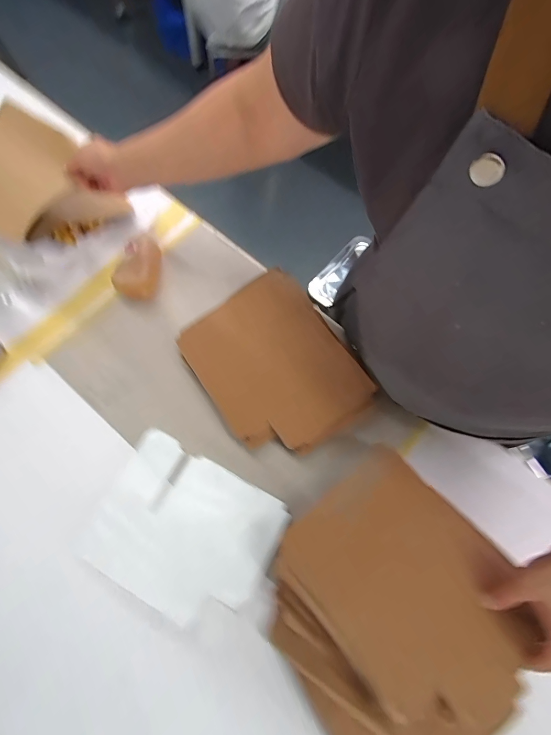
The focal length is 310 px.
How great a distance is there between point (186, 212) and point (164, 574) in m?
0.608

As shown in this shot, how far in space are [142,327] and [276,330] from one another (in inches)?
8.92

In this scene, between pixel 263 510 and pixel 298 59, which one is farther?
pixel 263 510

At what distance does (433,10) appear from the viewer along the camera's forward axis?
14.6cm

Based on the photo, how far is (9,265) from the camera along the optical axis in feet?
1.622

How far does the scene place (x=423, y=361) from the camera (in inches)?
12.82

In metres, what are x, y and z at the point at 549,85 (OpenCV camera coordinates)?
(0.120, -0.123, 0.137)

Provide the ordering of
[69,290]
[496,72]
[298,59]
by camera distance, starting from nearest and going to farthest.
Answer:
1. [496,72]
2. [298,59]
3. [69,290]

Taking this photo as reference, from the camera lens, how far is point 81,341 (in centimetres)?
50.8

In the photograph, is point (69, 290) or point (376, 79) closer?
point (376, 79)

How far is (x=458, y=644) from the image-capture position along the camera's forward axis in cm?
35.4

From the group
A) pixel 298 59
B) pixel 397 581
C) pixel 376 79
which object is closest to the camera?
pixel 376 79

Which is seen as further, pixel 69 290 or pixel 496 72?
pixel 69 290

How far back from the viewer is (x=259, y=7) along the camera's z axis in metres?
1.121

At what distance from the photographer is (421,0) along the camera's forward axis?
5.79 inches

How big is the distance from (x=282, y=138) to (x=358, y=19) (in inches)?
7.07

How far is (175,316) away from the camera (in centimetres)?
54.8

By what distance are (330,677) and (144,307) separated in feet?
1.848

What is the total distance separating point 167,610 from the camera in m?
0.404

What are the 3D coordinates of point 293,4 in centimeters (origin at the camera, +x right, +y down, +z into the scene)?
(1.2, -25.3, 21.9)

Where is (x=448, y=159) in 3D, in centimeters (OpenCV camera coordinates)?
(9.0, -10.9, 16.3)

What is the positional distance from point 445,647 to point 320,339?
1.364 feet

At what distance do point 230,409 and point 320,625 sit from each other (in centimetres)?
30.3
